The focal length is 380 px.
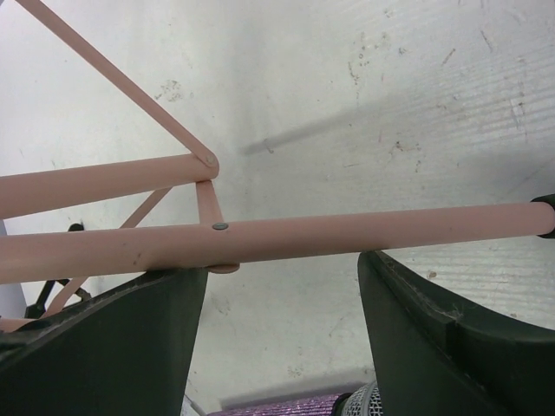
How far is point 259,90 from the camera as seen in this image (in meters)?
0.260

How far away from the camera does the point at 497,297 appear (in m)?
0.187

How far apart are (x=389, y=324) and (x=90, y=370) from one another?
0.253 ft

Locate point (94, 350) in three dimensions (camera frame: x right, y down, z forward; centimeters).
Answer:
(-3.2, 2.5, 6.7)

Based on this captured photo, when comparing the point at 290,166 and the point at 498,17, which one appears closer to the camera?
the point at 498,17

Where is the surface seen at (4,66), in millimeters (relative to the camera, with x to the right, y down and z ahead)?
(-398, -207, 554)

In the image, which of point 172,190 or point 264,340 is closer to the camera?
point 264,340

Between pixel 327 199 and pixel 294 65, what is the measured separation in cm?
8.8

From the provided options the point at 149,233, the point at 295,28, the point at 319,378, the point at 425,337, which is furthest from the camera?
the point at 319,378

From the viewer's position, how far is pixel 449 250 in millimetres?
198

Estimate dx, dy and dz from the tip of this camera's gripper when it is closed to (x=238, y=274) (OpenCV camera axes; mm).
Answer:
(-33, 37, 164)

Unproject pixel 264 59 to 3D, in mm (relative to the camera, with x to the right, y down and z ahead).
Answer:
(-8, -99, 251)

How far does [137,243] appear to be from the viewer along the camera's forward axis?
0.109 metres

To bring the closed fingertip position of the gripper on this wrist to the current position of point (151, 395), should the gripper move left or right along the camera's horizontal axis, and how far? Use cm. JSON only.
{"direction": "left", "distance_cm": 3.2}

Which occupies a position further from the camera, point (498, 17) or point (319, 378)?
point (319, 378)

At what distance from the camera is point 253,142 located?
0.273 m

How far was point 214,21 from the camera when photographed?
274 mm

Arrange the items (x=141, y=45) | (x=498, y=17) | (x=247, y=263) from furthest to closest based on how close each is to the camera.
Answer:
(x=141, y=45), (x=247, y=263), (x=498, y=17)

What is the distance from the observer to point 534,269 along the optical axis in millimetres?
174

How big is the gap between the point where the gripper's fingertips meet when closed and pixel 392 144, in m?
0.100

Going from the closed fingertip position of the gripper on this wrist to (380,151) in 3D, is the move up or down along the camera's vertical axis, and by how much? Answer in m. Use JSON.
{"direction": "up", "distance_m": 0.050}

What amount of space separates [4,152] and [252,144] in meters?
0.569

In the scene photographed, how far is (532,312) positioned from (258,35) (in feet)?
0.745

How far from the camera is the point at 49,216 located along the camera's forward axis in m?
0.561

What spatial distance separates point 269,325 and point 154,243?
0.694 ft

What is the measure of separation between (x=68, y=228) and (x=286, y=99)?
16.55 inches

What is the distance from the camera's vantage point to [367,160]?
8.61 inches
